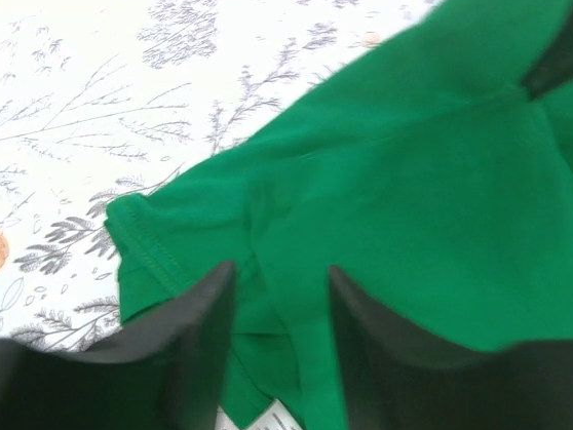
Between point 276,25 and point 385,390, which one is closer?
point 385,390

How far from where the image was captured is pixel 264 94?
229mm

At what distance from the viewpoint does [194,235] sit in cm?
20.1

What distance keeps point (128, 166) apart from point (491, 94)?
19.9 cm

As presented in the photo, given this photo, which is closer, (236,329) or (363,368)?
(363,368)

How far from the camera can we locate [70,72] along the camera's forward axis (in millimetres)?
241

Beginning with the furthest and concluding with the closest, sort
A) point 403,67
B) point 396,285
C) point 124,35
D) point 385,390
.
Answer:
point 124,35 → point 403,67 → point 396,285 → point 385,390

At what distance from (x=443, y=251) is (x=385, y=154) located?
0.06m

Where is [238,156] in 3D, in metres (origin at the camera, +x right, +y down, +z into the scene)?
(-0.025, -0.030, 0.211)

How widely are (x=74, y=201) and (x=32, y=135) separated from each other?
5.0cm

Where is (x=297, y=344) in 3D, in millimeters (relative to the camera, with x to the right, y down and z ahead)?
(5, 64, 199)

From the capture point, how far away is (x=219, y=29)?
237 mm

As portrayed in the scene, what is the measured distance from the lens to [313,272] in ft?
0.66

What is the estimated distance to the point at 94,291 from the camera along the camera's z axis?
220 millimetres

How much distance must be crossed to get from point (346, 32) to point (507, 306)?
16.8 cm

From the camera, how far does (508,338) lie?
0.606 ft

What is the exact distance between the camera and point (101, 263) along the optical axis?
22.2 centimetres

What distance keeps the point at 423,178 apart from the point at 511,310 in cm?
7.4

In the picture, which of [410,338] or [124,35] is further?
[124,35]

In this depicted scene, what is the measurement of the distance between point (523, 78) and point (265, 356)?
0.17m

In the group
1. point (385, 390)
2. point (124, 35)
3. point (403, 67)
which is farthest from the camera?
point (124, 35)

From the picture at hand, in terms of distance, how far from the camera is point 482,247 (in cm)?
19.2

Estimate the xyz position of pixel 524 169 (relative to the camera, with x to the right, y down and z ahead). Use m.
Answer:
(0.113, -0.021, 0.191)
